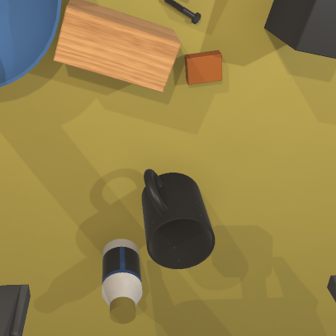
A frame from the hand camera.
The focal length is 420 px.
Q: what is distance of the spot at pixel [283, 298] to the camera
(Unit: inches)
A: The depth is 25.4 inches.
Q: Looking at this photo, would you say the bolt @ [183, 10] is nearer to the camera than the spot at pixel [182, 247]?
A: yep
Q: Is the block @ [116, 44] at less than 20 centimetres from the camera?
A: nope
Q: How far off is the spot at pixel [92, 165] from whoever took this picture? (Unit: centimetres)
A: I'd say 48.7 centimetres.
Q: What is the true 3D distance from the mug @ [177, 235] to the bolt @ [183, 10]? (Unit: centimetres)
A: Somewhere around 26.1 centimetres.
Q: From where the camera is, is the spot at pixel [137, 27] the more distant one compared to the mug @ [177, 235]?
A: nope
